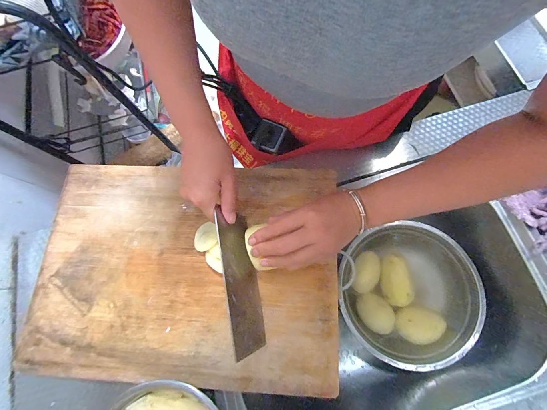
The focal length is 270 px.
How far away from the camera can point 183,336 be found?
0.387 meters

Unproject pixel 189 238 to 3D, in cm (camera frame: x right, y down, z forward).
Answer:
(-12.9, 5.1, 42.0)

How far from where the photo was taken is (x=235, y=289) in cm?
33.2

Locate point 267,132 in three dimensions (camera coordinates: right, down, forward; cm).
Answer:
(-0.9, -12.1, 43.5)

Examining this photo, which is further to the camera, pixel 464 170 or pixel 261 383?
pixel 261 383

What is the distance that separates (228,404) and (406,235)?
44.9 cm

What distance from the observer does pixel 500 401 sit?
0.359m

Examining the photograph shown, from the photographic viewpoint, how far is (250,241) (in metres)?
0.352

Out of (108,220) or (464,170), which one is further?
(108,220)

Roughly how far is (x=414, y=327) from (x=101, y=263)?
55.6 centimetres

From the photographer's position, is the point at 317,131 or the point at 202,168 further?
the point at 317,131

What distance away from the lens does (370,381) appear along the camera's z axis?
502mm

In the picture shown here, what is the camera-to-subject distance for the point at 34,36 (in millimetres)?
344

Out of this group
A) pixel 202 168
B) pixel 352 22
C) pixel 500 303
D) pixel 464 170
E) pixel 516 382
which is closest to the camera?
pixel 352 22

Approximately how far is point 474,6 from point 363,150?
31.4 cm

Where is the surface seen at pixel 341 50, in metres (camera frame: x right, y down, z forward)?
(0.046, -0.106, 0.176)

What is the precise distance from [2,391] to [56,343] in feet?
0.310

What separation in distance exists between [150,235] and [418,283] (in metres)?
0.512

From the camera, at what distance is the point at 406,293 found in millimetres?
501

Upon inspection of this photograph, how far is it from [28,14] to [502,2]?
0.481 m

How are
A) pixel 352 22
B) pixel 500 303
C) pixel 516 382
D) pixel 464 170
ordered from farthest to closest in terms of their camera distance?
pixel 500 303 → pixel 516 382 → pixel 464 170 → pixel 352 22

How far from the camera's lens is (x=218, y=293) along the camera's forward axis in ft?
1.282

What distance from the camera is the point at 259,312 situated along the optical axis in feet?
1.211
